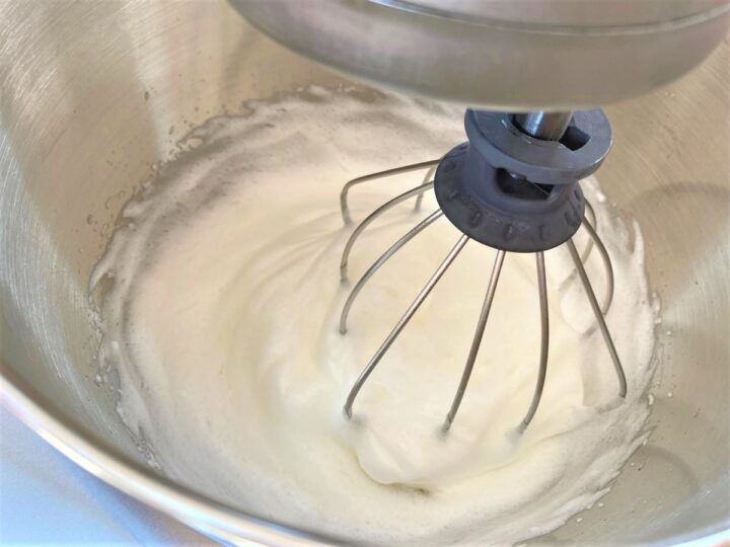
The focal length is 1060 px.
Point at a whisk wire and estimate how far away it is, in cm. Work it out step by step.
Location: (404, 322)
Endpoints: (343, 409), (466, 235)
Size in the image = √((466 - 343)² + (409 - 235)²) = 213 px
Physical size ≈ 7.5 cm
Distance = focal length · physical size / size in the image = 1060 · 7.5 / 213 = 37.3 cm
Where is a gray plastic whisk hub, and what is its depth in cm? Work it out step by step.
Location: (520, 180)
Endpoints: (441, 207), (609, 148)
Size in the image = √((609 - 441)² + (207 - 148)²) = 178 px
Physical size ≈ 5.7 cm
Distance = focal length · physical size / size in the image = 1060 · 5.7 / 178 = 33.9 cm
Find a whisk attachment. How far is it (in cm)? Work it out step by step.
Location: (501, 219)
Endpoints: (349, 416), (577, 112)
Size in the image = √((577 - 349)² + (416 - 112)²) = 380 px
Physical size ≈ 12.1 cm
Distance = focal length · physical size / size in the image = 1060 · 12.1 / 380 = 33.8 cm
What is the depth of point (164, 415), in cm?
41.4
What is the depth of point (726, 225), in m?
0.43
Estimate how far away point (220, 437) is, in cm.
41.4
